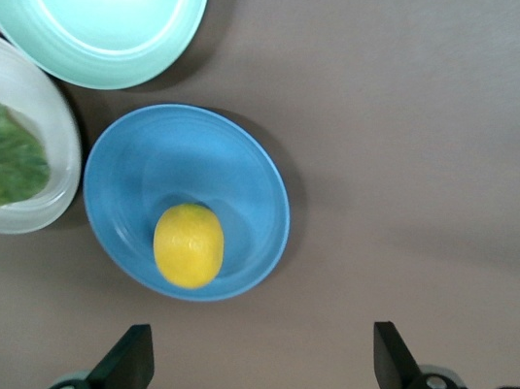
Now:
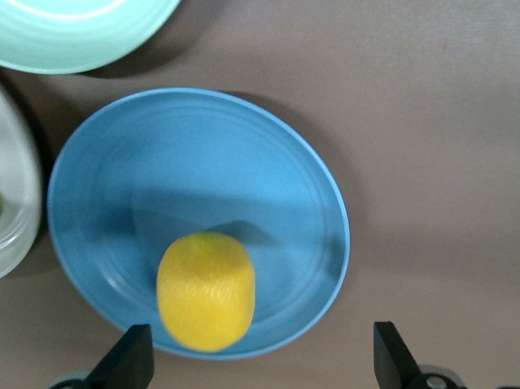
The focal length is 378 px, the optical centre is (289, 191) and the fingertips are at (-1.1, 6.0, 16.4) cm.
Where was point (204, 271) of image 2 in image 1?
[186, 228]
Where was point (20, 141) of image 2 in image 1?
[69, 131]
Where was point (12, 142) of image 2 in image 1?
[62, 131]
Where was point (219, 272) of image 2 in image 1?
[196, 230]
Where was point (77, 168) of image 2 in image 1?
[105, 155]
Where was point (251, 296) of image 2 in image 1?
[219, 250]
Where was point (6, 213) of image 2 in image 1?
[52, 181]
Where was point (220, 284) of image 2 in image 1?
[196, 238]
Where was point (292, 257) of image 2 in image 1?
[252, 228]
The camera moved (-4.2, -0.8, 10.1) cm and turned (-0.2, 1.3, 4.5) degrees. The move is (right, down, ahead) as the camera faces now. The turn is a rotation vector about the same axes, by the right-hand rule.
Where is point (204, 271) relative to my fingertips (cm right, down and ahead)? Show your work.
In image 1: (186, 228)
Lens distortion: small
Without the rotation = (186, 228) rotated by (0.2, -1.3, -4.5) degrees = (180, 235)
Parallax in y = 235 - 271 = -36 px
Pixels from centre = 235 - 191 = 44 px
Depth = (focal length * move down - pixels from centre * move ahead) / parallax = (378 * (-0.8) - 44 * 10.1) / (-36) = (-302.4 - 444.4) / (-36) = -746.8 / (-36) = 20.7 cm
Right of the camera = (x - centre x) * depth / focal length = (204 - 289) * 20.7 / 378 = -4.7 cm
Down from the camera = (y - centre y) * depth / focal length = (271 - 191) * 20.7 / 378 = 4.4 cm
Offset = (right, down, depth) - fingertips = (-4.7, 4.4, 20.7) - (-1.1, 6.0, 16.4) = (-3.6, -1.6, 4.3) cm
Between the fingers? no
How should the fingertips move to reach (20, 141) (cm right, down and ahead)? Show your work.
In image 1: (69, 131)
Lens distortion: small
Without the rotation = (69, 131) rotated by (0.2, -1.3, -4.5) degrees = (53, 147)
Parallax in x = 53 - 20 = 33 px
Pixels from centre = 53 - 289 = -236 px
Depth = (focal length * move right - pixels from centre * move ahead) / parallax = (378 * (-4.2) - (-236) * 10.1) / 33 = (-1587.6 - (-2383.6)) / 33 = 796 / 33 = 24.1 cm
Right of the camera ≈ -17.3 cm
Down from the camera ≈ -3.3 cm
Offset = (right, down, depth) - fingertips = (-17.3, -3.3, 24.1) - (-1.1, 6.0, 16.4) = (-16.2, -9.3, 7.7) cm
Between the fingers? no
